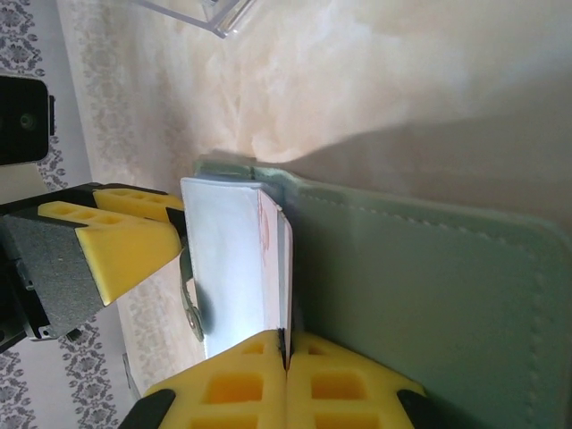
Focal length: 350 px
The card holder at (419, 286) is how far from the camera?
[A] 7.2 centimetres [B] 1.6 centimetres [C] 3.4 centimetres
[A]
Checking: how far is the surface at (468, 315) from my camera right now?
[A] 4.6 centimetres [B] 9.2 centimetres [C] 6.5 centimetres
[C]
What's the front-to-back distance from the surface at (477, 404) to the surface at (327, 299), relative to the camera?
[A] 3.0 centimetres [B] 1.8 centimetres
[A]
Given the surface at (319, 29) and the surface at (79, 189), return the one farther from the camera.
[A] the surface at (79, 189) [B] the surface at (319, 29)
[A]
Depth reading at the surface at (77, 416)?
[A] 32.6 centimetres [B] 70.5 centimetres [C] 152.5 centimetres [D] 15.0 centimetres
[B]
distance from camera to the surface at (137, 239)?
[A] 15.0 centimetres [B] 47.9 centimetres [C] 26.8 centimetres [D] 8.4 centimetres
[A]
